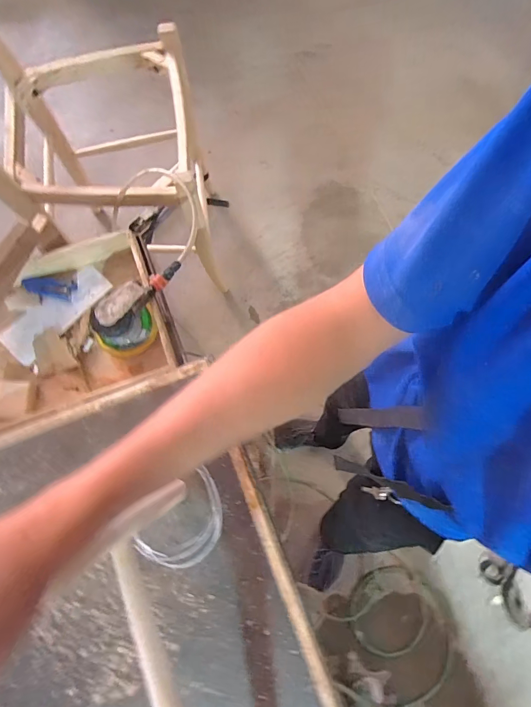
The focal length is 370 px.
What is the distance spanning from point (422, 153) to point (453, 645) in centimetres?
189.1

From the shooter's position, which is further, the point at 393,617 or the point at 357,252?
the point at 357,252

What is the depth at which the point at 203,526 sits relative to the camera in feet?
1.836

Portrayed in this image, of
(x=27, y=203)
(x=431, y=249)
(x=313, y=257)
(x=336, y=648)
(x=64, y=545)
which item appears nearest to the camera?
(x=64, y=545)

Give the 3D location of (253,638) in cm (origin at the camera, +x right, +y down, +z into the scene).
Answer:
(-1.7, 41.3, 52.9)

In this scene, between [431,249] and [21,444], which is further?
[21,444]

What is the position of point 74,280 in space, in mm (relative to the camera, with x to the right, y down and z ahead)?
(-377, -144, 723)

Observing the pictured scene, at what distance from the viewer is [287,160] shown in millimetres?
1630

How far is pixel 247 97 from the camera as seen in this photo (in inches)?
71.67

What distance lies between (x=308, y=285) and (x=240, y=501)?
104.4 cm

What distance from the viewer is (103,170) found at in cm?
129.1

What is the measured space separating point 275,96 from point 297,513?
192.0 cm

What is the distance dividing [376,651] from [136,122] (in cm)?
232.2

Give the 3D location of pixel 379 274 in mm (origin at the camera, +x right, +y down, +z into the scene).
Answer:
(72, -50, 232)

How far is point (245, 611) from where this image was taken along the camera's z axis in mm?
537

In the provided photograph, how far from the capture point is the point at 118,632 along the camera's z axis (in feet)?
1.744

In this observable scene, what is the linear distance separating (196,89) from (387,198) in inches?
41.60

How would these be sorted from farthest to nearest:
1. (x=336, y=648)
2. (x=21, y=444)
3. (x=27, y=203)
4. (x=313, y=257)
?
(x=313, y=257) → (x=336, y=648) → (x=27, y=203) → (x=21, y=444)

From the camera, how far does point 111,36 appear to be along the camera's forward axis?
2.034m

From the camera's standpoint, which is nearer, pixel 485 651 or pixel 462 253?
pixel 462 253

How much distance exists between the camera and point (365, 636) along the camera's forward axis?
117.0 cm

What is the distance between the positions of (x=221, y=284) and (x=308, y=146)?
31.25 inches

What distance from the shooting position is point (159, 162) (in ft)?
4.371
